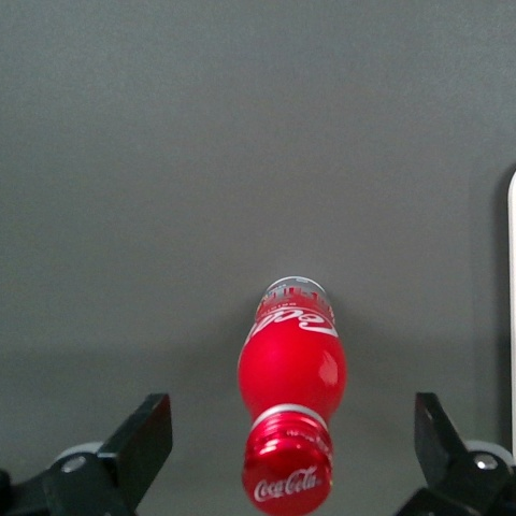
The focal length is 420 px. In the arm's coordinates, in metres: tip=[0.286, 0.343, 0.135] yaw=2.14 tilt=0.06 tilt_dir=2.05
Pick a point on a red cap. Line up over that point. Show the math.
Red cap: pixel (286, 470)
Going straight down, the gripper lands at: (288, 400)
Offset right in the image ~ 0.000 m
Offset up in the image ~ -0.004 m
Image right, in the arm's axes = (cos(yaw), sin(yaw)) = (cos(2.14), sin(2.14)) = (-0.539, 0.842)
Image up, in the arm's axes = (-sin(yaw), cos(yaw)) = (-0.842, -0.539)
Move = offset right * image right + offset up * image up = 0.000 * (-0.539, 0.842) + (-0.004) * (-0.842, -0.539) = (0.003, 0.002) m
New position = tip + move = (0.286, 0.343) + (0.003, 0.002) = (0.289, 0.345) m
Length of the move = sqrt(0.003**2 + 0.002**2) = 0.004 m
Already lined up (within 0.02 m)? 0.004 < 0.02, so yes
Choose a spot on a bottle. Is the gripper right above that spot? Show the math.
Bottle: pixel (291, 364)
Going straight down, the gripper lands at: (288, 400)
Offset right in the image ~ 0.002 m
Offset up in the image ~ 0.013 m
Image right, in the arm's axes = (cos(yaw), sin(yaw)) = (cos(2.14), sin(2.14)) = (-0.539, 0.842)
Image up, in the arm's axes = (-sin(yaw), cos(yaw)) = (-0.842, -0.539)
Move = offset right * image right + offset up * image up = 0.002 * (-0.539, 0.842) + 0.013 * (-0.842, -0.539) = (-0.012, -0.005) m
New position = tip + move = (0.286, 0.343) + (-0.012, -0.005) = (0.274, 0.338) m
Length of the move = sqrt((-0.012)**2 + (-0.005)**2) = 0.013 m
Lined up (within 0.02 m)? 0.013 < 0.02, so yes
